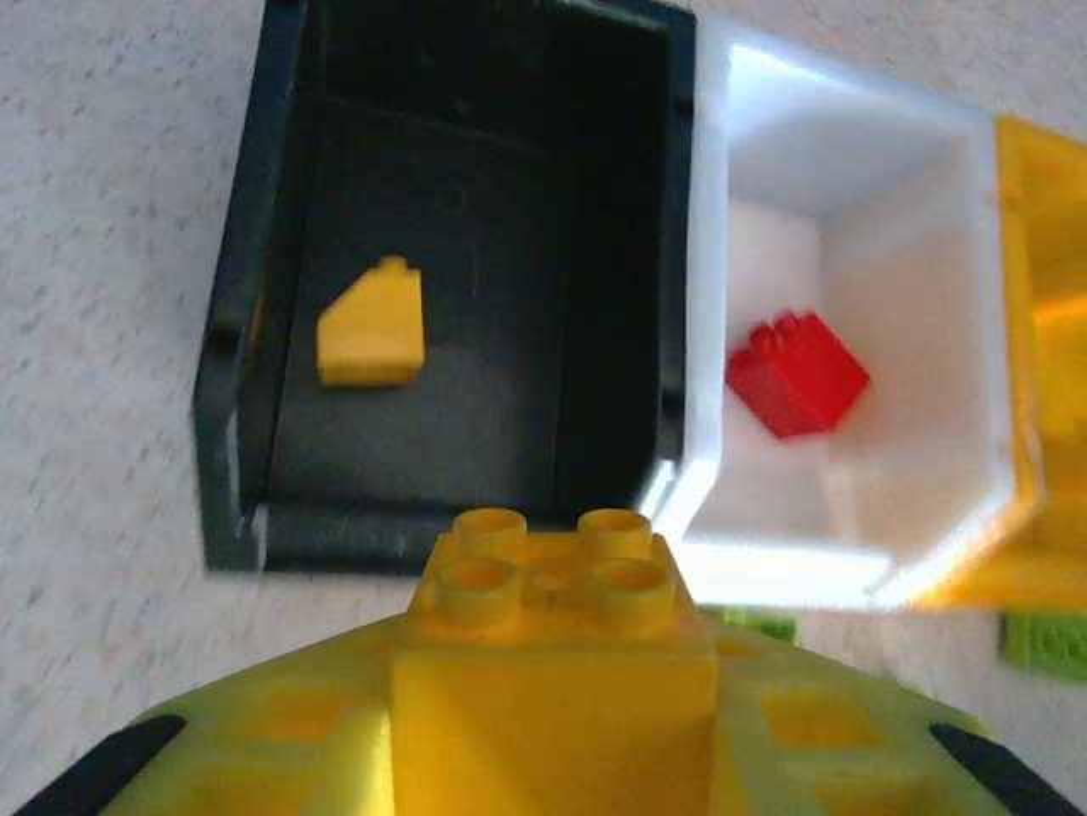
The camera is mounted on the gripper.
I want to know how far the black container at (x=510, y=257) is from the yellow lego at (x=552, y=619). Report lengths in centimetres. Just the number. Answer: 20
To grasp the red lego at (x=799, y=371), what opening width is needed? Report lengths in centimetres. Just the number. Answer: 4
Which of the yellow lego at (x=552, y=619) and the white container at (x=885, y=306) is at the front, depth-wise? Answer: yellow lego
